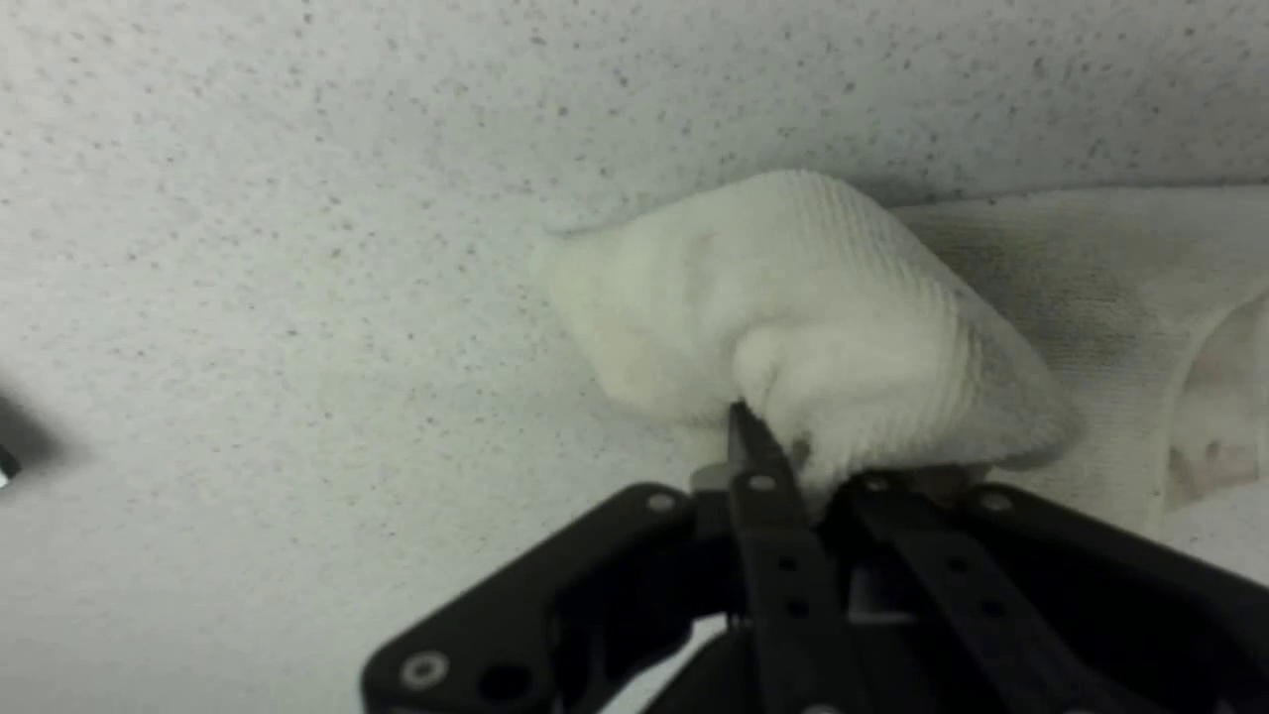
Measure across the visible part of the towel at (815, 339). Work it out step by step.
True span ≈ 5.0 cm
Edge pixels: (770, 429), (882, 208)
Span in pixels = sqrt((882 - 770)^2 + (429 - 208)^2) = 248 px
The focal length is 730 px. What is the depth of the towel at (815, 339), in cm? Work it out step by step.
Depth = focal length * true span / span in pixels = 730 * 5.0 / 248 = 14.7 cm
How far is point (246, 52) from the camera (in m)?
0.18
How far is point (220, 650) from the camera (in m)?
0.35
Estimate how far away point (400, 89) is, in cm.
18.1
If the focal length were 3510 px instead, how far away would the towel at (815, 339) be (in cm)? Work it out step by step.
Depth = focal length * true span / span in pixels = 3510 * 5.0 / 248 = 70.8 cm
